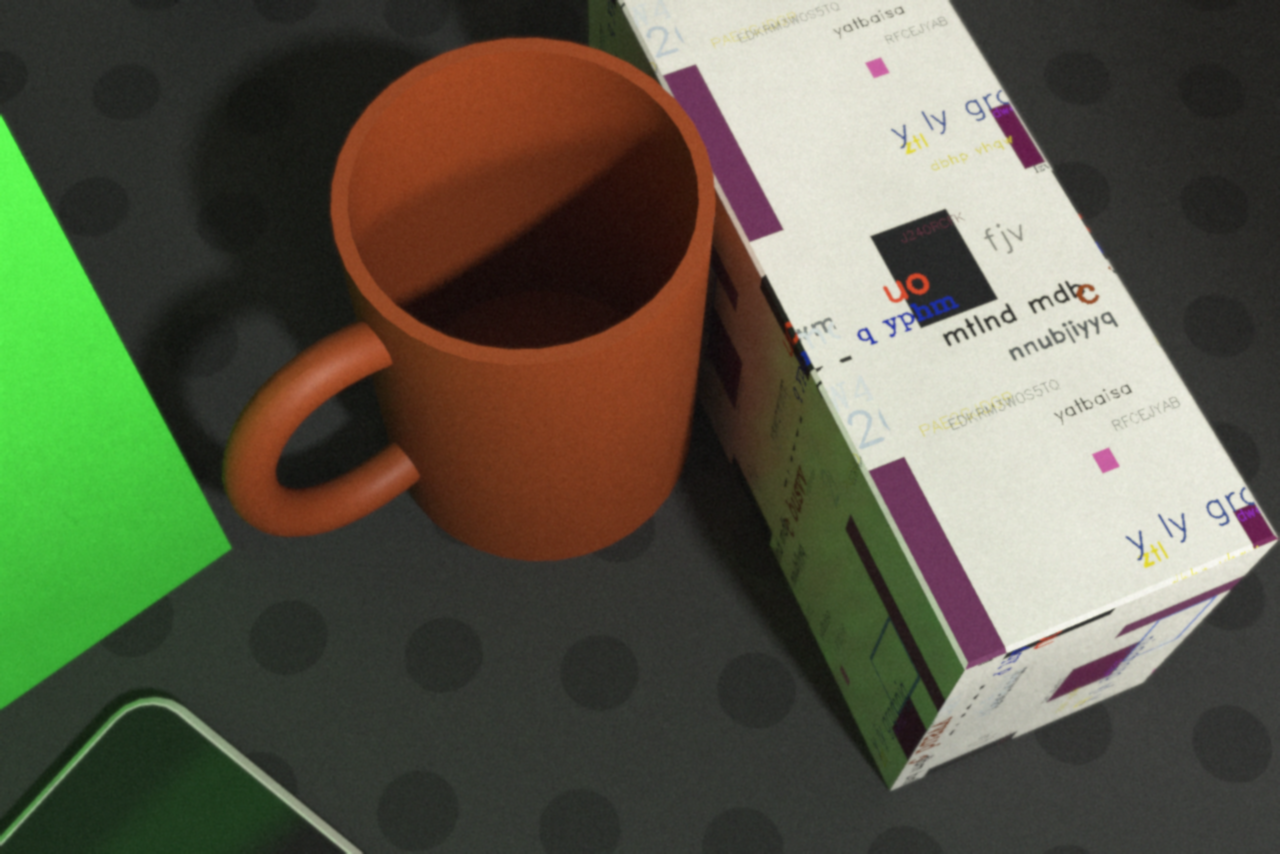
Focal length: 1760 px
Pick the farther one: the mug @ (506, 254) or the box @ (934, 376). Return JSON.
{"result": "mug"}
Find out if the spot at (966, 563) is farther than 0.61 meters from the camera
Return JSON.
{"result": false}
Between the spot at (513, 345) and the spot at (692, 263), which is nearer the lens? Return JSON.
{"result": "spot at (692, 263)"}
Next, the distance between the box @ (934, 376) and the mug @ (506, 254). [metres] Round it. Return JSON.
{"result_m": 0.12}
Find the depth of the spot at (465, 364). [metres] Round it. Return JSON.
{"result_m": 0.31}
So how far away from us is the spot at (210, 792) in this picture in metres? Round it. Return JSON.
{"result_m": 0.36}
The spot at (1109, 384) is how far from the camera in metres? Round it. Return JSON.
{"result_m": 0.31}
Taking depth into account, what's the distance between the spot at (513, 345) and the spot at (749, 126) in metres? Round it. Return JSON.
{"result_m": 0.10}
